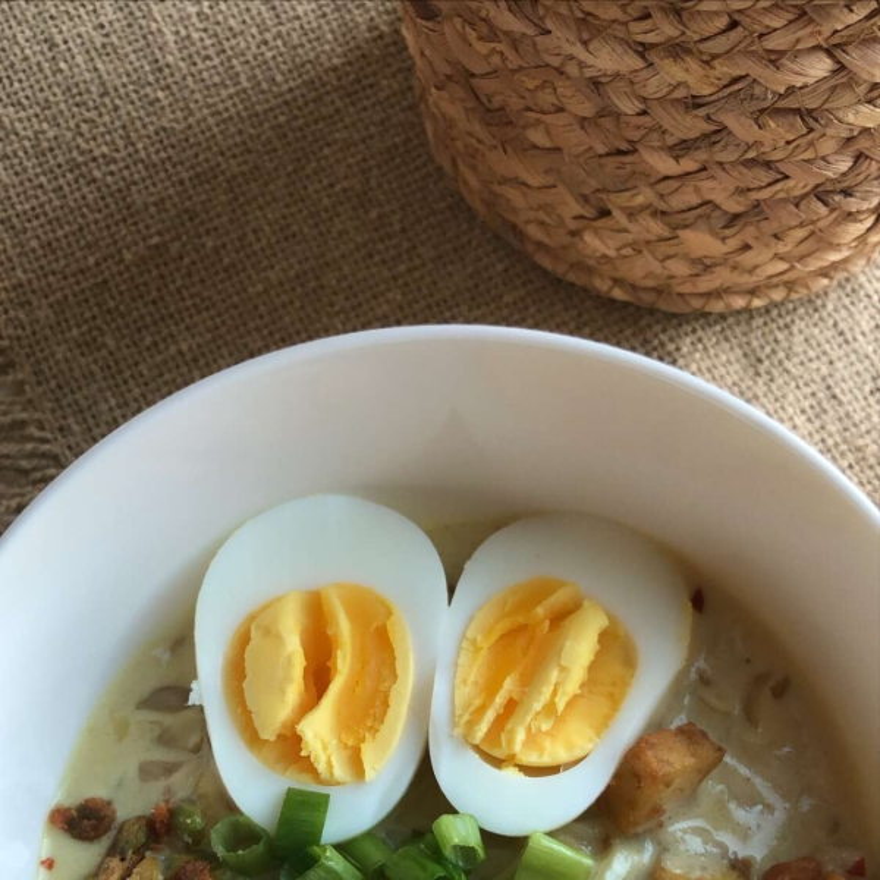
### distance camera the yellow egg yolk at (x=321, y=684)
Roughly 26.9 cm.

### distance camera the egg white at (x=316, y=565)
Roughly 27.5 cm.

### distance camera the fried crouton at (x=659, y=775)
Roughly 26.1 cm.

